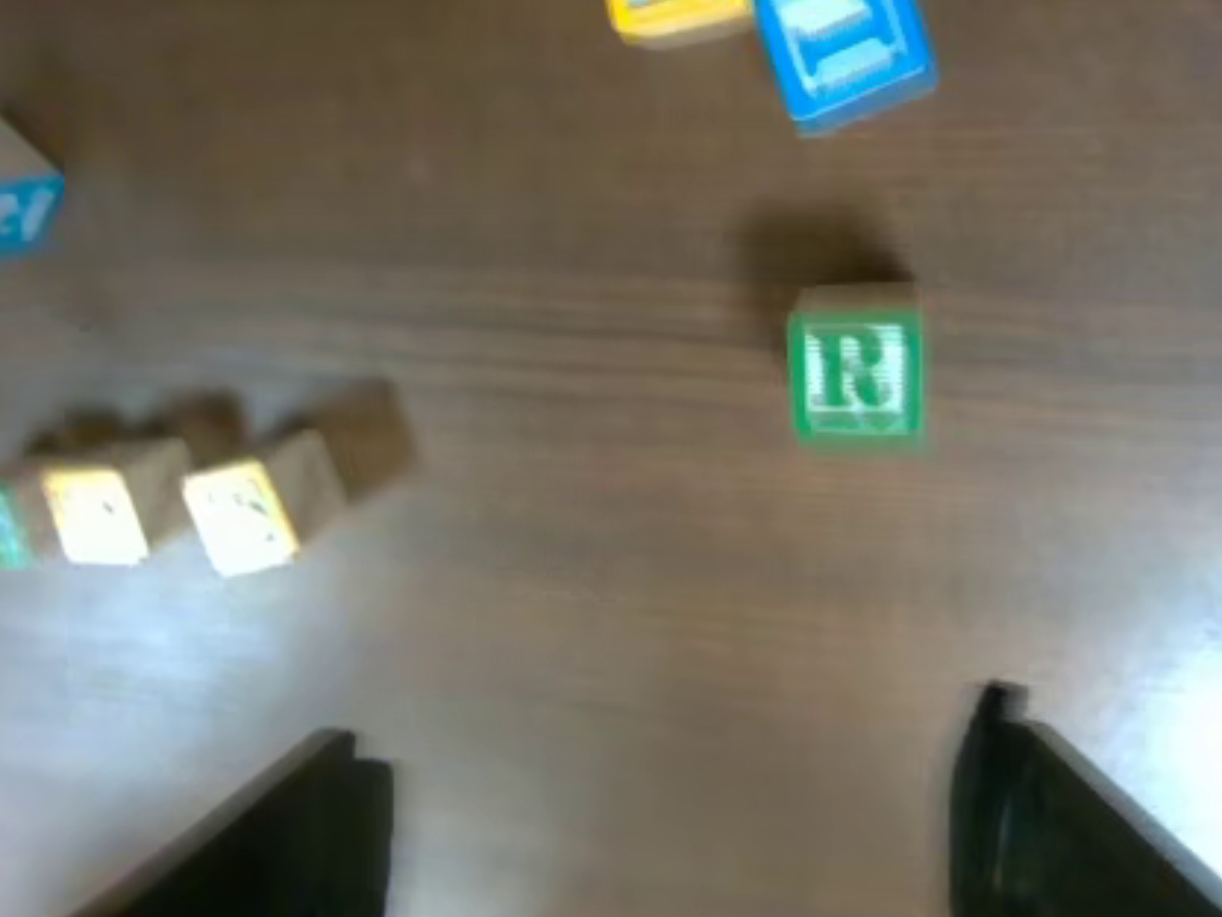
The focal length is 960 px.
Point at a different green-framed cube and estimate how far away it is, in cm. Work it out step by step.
Position in the image: (853, 336)
Endpoints: (791, 365), (920, 365)
Size in pixels = 920 - 791 = 129 px
True size ≈ 2.9 cm
Distance = focal length * true size / size in pixels = 960 * 2.9 / 129 = 21.6 cm
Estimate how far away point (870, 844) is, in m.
0.305
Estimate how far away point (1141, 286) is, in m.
0.228
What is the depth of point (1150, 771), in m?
0.270
